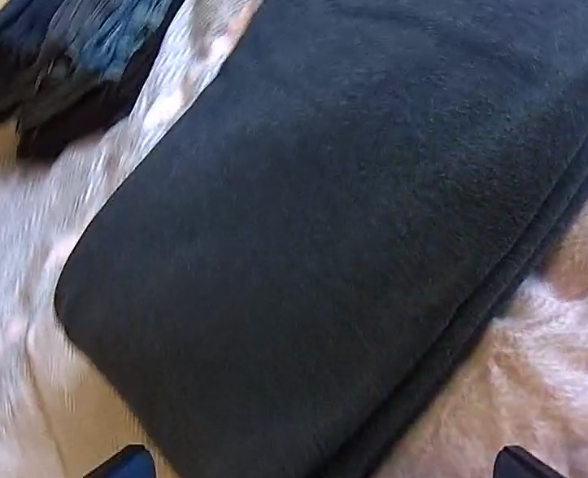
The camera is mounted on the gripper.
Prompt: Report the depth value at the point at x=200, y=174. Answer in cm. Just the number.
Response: 27.2

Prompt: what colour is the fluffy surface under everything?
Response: pale pinkish white

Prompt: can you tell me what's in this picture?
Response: a folded piece of dark soft fabric lies on a fluffy pale cover, with some other dark and blue fabric in the top left corner and dark gripper tips at the bottom edge.

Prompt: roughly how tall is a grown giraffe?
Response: a grown giraffe is usually about 4.5 to 5.5 metres tall.

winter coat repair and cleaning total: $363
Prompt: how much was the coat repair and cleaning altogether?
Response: $363

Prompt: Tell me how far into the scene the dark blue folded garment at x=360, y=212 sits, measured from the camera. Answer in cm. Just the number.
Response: 22.7

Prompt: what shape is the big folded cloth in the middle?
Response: it's roughly a long rectangle with rounded corners.

